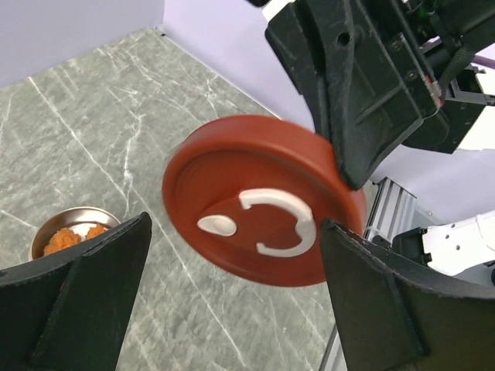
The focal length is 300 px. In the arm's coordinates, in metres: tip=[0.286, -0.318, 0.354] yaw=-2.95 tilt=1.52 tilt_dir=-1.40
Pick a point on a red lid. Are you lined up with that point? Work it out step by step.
Red lid: pixel (253, 183)
Going straight down, the gripper lands at: (159, 340)
Offset right in the picture ≈ 0.004 m
Offset up in the picture ≈ 0.016 m
Picture right, in the arm's axes = (cos(yaw), sin(yaw)) = (cos(-2.95), sin(-2.95)) = (-0.982, -0.190)
Picture up, in the arm's axes = (-sin(yaw), cos(yaw)) = (0.190, -0.982)
Move = offset right * picture right + offset up * picture up = 0.004 * (-0.982, -0.190) + 0.016 * (0.190, -0.982) = (-0.001, -0.016) m
New position = tip + move = (0.286, -0.318) + (-0.001, -0.016) = (0.285, -0.334) m
Distance to move = sqrt((-0.001)^2 + (-0.016)^2) = 0.016 m
Lined up (within 0.02 m)? 0.016 < 0.02, so yes
